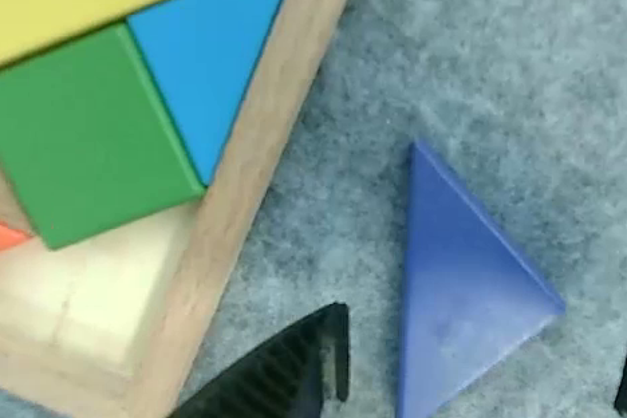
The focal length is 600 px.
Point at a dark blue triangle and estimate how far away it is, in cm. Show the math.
Pixel: (474, 300)
Endpoints: (403, 287), (558, 296)
Size in pixels = sqrt((558 - 403)**2 + (296 - 287)**2) = 155 px
Physical size ~ 3.2 cm
Depth = focal length * physical size / size in pixels = 600 * 3.2 / 155 = 12.4 cm
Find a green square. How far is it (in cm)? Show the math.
Pixel: (75, 126)
Endpoints: (42, 54), (120, 223)
Size in pixels = sqrt((120 - 42)**2 + (223 - 54)**2) = 186 px
Physical size ~ 3.5 cm
Depth = focal length * physical size / size in pixels = 600 * 3.5 / 186 = 11.3 cm
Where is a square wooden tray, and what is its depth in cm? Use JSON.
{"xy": [87, 328], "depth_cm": 13.6}
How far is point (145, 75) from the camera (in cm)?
11.5
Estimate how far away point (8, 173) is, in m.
0.119
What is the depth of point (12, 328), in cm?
13.7
